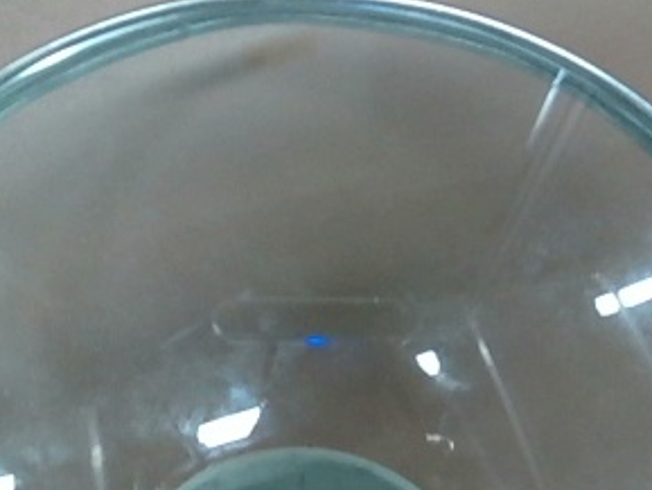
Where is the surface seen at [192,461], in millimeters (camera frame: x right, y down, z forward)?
(-45, 73, 294)

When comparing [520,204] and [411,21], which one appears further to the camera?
[520,204]

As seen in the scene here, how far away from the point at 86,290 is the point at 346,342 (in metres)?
0.089

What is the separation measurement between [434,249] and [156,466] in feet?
0.388

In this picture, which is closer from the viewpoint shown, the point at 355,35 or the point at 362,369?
the point at 355,35

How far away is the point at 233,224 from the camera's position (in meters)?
0.296

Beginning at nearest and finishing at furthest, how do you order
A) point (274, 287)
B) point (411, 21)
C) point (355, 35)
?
point (411, 21)
point (355, 35)
point (274, 287)

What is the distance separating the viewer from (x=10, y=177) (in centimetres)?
27.0

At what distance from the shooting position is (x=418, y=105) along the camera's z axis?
0.287 meters

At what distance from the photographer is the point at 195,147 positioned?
0.947 ft

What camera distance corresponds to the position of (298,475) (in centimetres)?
16.4

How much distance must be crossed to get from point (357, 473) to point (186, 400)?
0.461 feet

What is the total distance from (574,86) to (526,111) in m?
0.092

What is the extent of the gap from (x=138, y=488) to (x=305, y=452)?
139 millimetres

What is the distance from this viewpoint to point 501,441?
12.30 inches

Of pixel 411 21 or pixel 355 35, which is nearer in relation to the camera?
pixel 411 21

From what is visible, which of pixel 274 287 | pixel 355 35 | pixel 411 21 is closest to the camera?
pixel 411 21

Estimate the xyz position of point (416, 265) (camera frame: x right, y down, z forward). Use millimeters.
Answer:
(31, 7, 302)

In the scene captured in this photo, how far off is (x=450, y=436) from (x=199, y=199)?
12.1cm

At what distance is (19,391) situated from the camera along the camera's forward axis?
10.65 inches

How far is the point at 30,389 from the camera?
0.273m

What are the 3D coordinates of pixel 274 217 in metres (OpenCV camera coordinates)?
(-0.017, -0.009, 0.297)

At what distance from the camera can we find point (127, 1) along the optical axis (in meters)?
0.292
